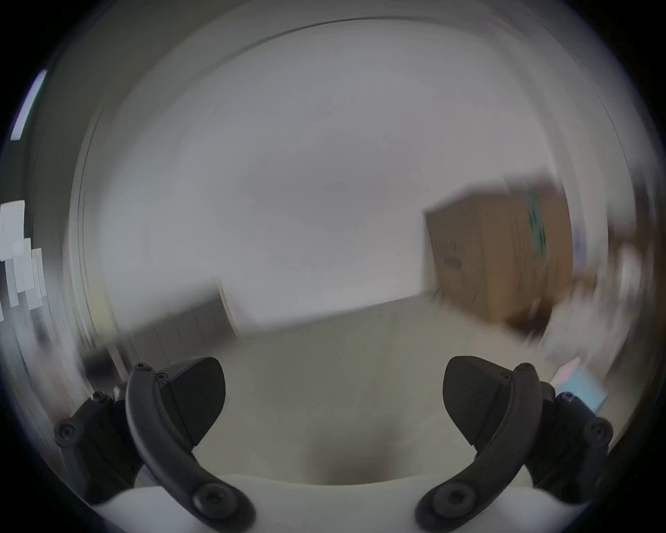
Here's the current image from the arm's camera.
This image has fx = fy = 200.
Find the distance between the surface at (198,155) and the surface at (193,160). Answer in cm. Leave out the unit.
1.9
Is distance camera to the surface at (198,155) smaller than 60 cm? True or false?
true
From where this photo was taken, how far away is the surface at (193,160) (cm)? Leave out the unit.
34.6
